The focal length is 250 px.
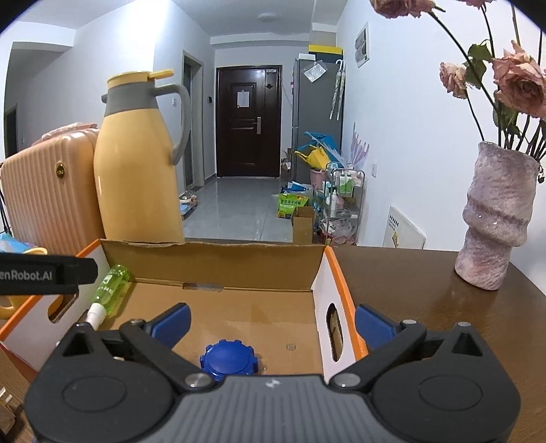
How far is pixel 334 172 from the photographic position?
1751 mm

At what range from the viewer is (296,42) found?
10.884 feet

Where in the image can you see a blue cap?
(227, 358)

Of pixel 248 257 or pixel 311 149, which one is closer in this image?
pixel 248 257

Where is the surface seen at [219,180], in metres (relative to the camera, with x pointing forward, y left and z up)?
(4.423, 0.991, 1.193)

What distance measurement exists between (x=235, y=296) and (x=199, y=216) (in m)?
2.689

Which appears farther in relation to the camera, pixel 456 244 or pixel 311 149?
pixel 311 149

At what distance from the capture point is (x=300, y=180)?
9.348ft

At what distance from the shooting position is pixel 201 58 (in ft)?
10.059

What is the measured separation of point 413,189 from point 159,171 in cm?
108.3

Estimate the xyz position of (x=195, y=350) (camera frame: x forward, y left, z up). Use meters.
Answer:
(0.240, 0.082, -0.108)

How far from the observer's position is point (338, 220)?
191.5 cm

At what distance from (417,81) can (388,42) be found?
0.503 m

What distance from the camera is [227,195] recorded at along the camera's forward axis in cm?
355.3

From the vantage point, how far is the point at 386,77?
119.8cm

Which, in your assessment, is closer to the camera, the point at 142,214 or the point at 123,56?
the point at 142,214

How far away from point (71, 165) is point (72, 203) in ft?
0.210

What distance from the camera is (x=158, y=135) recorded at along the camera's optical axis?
0.319 metres
